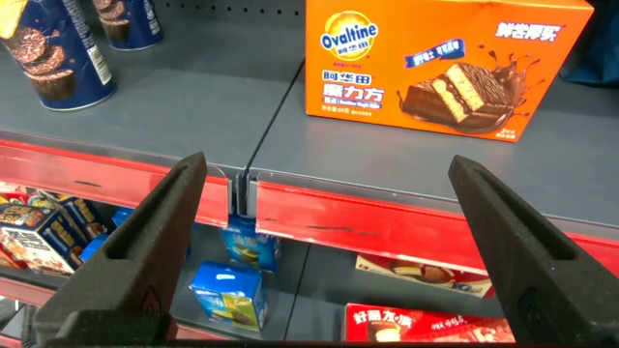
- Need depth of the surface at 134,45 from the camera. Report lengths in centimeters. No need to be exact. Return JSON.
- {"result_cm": 40}
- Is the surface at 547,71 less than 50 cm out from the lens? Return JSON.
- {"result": true}
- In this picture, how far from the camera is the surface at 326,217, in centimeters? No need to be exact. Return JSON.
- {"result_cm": 24}
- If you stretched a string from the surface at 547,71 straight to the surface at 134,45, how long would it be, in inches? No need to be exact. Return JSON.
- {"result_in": 17}
